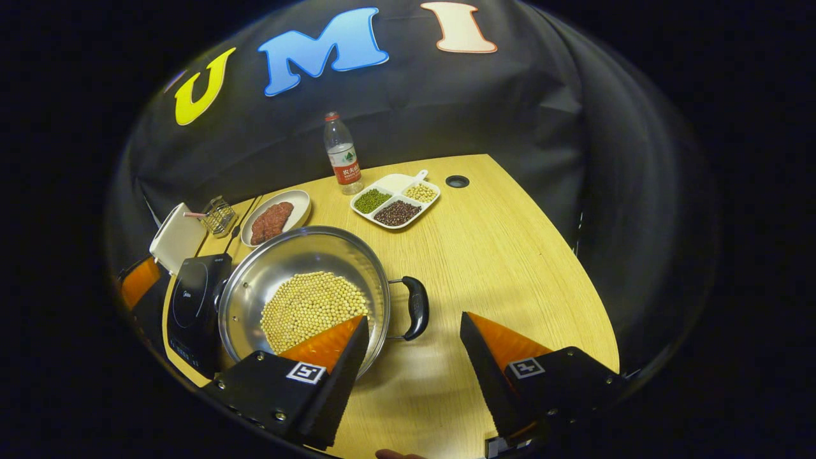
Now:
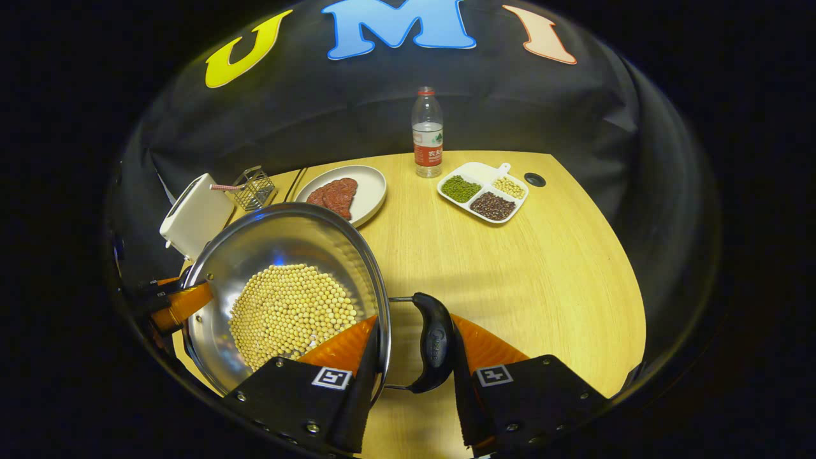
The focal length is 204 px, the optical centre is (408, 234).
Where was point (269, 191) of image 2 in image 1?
[231, 217]
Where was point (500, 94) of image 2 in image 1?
[416, 102]
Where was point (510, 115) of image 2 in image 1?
[431, 121]
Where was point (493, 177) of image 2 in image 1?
[406, 185]
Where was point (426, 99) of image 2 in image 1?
[332, 123]
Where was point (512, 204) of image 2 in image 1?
[418, 208]
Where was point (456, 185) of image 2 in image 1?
[370, 198]
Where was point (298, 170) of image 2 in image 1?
[253, 198]
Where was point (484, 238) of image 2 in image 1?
[384, 244]
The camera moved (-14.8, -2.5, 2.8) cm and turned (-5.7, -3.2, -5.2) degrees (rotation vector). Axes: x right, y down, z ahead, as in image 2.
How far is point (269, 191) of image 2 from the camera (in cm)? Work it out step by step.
Same point in image 1: (231, 217)
Lens distortion: too large to triangulate
Estimated depth ≈ 44.5 cm
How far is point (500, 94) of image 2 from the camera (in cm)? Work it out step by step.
Same point in image 1: (416, 102)
Lens distortion: too large to triangulate
Estimated depth ≈ 35.2 cm
